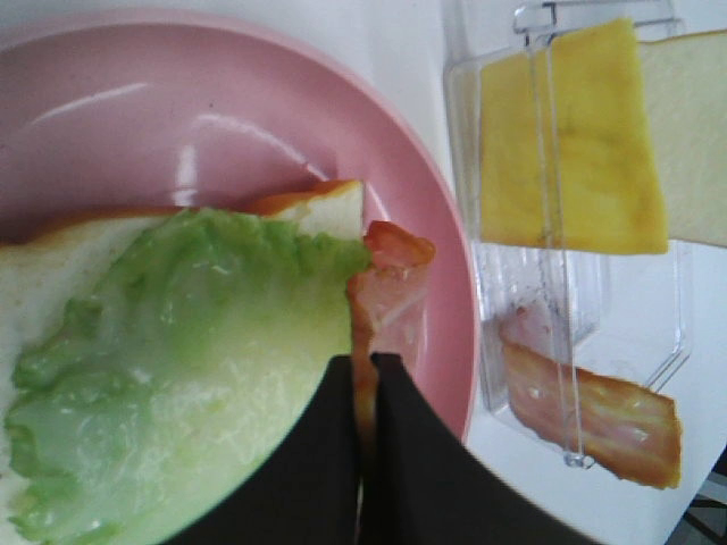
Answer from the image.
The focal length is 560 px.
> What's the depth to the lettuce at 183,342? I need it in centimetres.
14.2 cm
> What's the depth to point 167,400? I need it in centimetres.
14.0 cm
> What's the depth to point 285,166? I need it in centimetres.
18.3 cm
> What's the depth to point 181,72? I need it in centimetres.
14.9 cm
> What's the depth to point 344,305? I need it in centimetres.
17.5 cm
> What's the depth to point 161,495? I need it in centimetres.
14.2 cm
